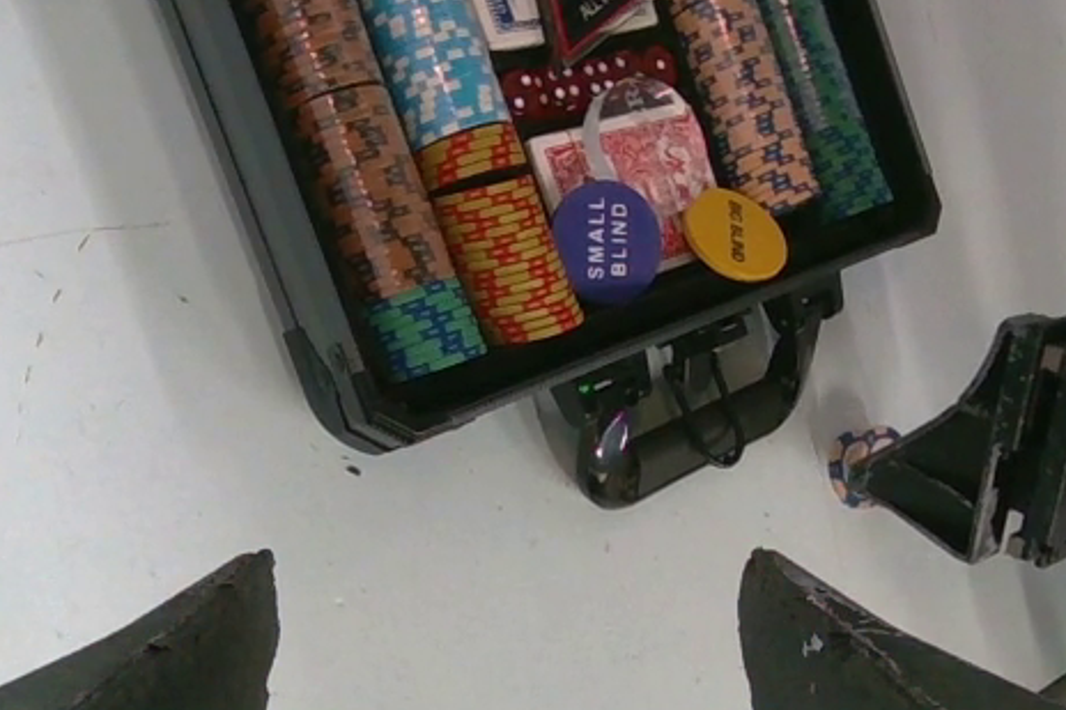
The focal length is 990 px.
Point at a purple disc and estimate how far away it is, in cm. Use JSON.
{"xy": [607, 240], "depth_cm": 38.0}
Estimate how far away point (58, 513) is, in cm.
30.1
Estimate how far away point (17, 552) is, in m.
0.293
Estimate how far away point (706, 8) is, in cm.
41.8
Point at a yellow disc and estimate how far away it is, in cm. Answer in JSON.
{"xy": [734, 235], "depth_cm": 40.9}
